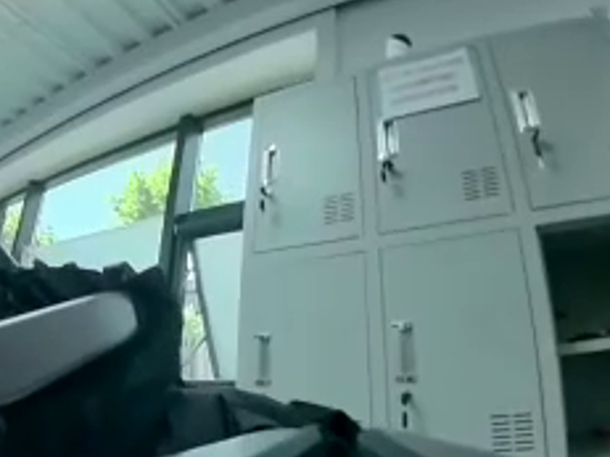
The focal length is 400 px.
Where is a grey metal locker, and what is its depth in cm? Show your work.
Position in the image: (460, 363)
Endpoints: (386, 358), (533, 345)
Size in the image = sqrt((533 - 386)^2 + (358 - 345)^2) = 148 px
Actual size ≈ 25.3 cm
Distance from the camera = focal length * actual size / size in the image = 400 * 25.3 / 148 = 68.4 cm
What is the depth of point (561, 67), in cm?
74.4
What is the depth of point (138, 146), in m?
2.318
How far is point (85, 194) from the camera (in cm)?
245.9
